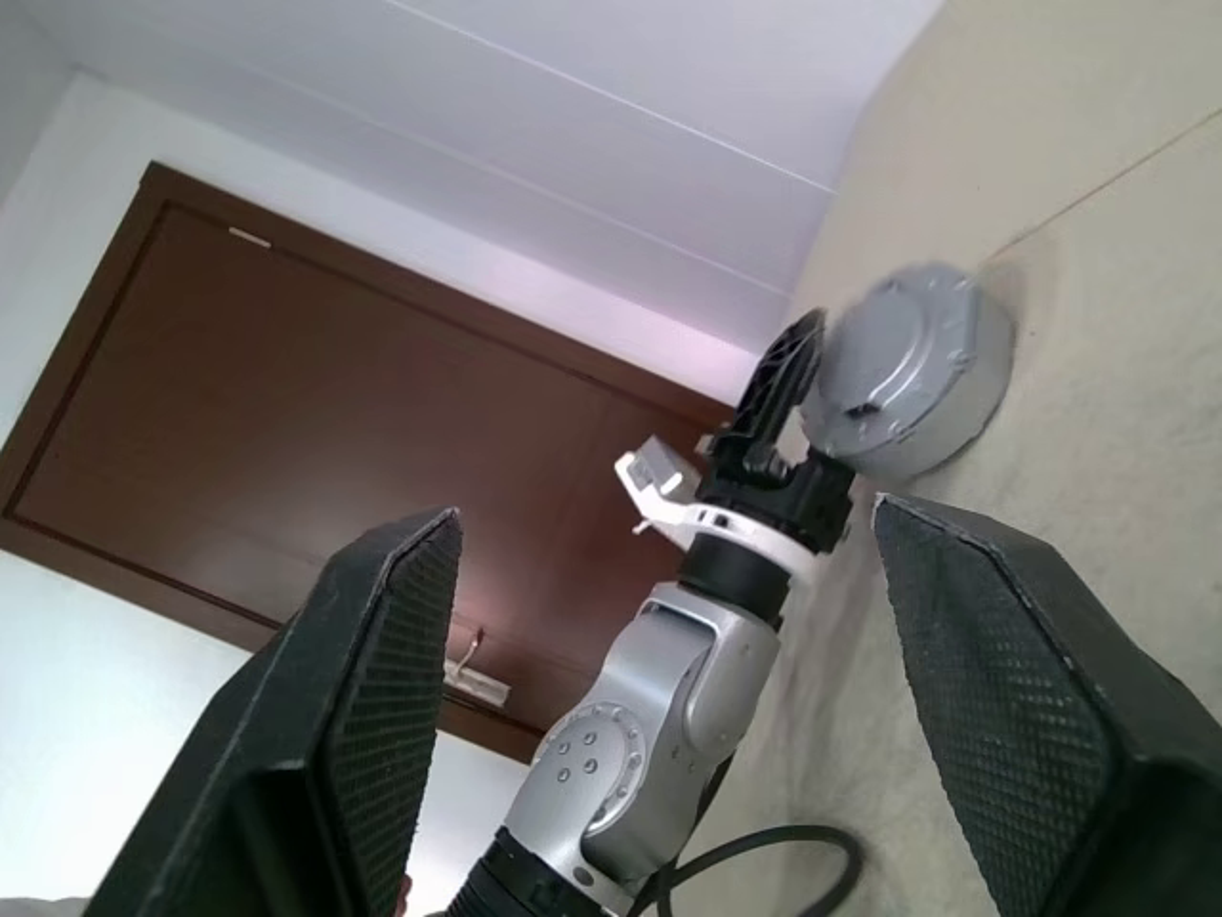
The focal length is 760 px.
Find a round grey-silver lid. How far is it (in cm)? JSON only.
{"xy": [913, 373], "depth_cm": 29.1}
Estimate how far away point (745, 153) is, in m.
0.940
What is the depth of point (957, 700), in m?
0.083
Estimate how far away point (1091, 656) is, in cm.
6.3
